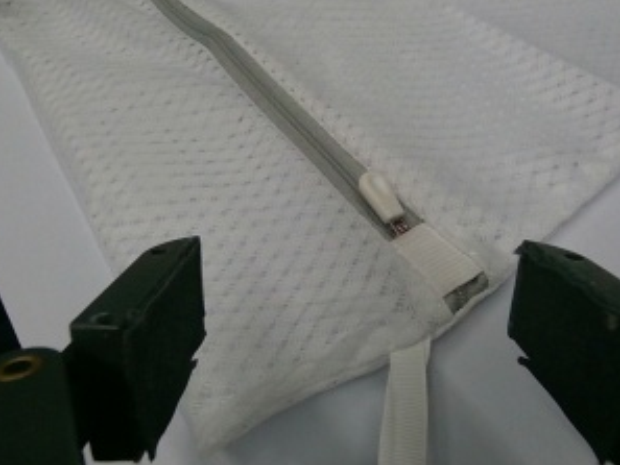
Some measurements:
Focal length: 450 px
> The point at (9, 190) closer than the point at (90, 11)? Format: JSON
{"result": true}
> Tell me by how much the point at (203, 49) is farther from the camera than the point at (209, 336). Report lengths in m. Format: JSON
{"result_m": 0.068}
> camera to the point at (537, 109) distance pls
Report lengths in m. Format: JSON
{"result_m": 0.171}
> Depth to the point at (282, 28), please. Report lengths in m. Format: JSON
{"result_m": 0.207}
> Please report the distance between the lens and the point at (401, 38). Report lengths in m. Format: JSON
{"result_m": 0.198}
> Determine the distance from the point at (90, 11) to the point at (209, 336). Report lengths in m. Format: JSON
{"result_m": 0.186}
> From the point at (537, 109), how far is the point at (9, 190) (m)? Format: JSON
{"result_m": 0.202}
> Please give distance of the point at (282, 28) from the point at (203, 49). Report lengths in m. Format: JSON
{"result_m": 0.037}
